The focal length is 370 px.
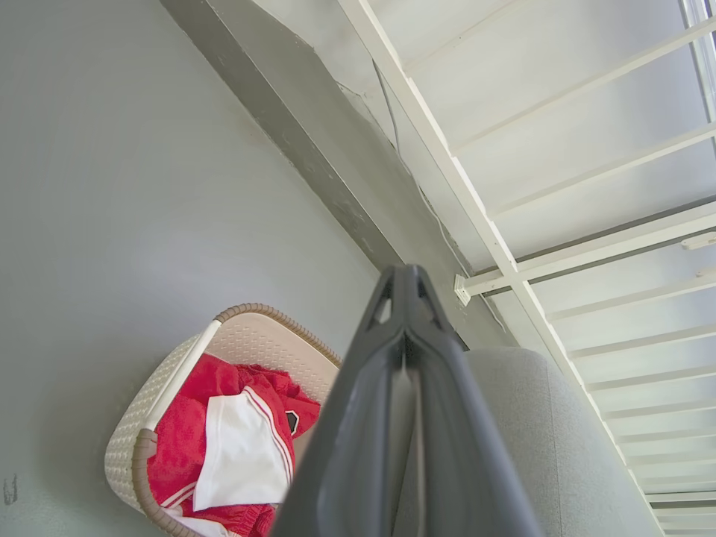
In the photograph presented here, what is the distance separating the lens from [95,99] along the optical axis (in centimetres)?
48.6

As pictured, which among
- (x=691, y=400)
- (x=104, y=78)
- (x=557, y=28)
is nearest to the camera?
(x=104, y=78)

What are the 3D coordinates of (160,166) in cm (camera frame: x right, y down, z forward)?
(-27.9, -14.5, 53.0)

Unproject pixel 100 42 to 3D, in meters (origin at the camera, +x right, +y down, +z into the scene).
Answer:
(-0.361, -0.317, 0.511)

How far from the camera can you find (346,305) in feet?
2.464

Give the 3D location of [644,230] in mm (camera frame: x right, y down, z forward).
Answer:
(655, -86, 768)

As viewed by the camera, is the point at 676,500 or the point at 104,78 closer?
the point at 104,78

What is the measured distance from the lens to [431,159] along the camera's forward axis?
3.280ft

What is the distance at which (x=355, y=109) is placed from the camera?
89.0 centimetres

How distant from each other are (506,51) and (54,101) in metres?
0.852

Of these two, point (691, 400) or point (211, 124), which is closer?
point (211, 124)

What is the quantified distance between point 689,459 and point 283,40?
5.990 feet

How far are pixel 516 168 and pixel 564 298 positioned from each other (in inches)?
19.20

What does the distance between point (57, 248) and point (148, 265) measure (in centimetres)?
9.4

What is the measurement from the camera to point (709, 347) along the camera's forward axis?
93.1 cm

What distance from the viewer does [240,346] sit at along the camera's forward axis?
0.497 m

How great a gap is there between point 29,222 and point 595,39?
3.390 feet

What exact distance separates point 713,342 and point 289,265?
3.826ft

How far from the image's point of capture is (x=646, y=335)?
0.991m

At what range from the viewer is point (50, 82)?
17.68 inches

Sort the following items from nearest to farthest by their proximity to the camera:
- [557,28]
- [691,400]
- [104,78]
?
[104,78] → [557,28] → [691,400]

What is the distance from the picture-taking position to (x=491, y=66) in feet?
2.722
